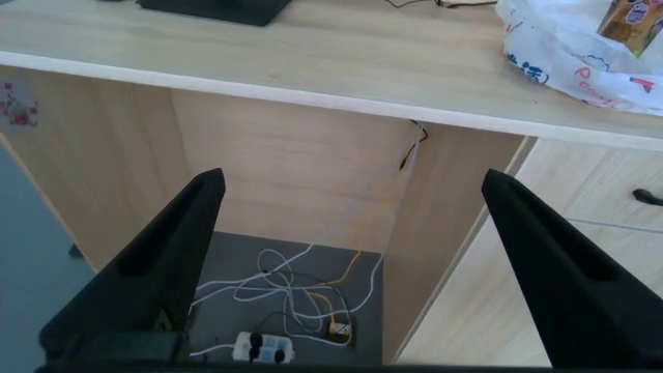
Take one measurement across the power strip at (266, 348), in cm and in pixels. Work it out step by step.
Physical span ≈ 18.2 cm
Opposite edges: (235, 345), (294, 351)
Apparent span = sqrt((294 - 235)^2 + (351 - 345)^2) = 59 px
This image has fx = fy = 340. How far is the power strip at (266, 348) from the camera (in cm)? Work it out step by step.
Distance = focal length * physical span / apparent span = 340 * 18.2 / 59 = 104.9 cm
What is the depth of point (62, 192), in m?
0.648
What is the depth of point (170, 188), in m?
1.019
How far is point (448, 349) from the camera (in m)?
0.849
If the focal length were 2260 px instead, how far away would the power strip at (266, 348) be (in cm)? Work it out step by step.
Distance = focal length * physical span / apparent span = 2260 * 18.2 / 59 = 697.2 cm
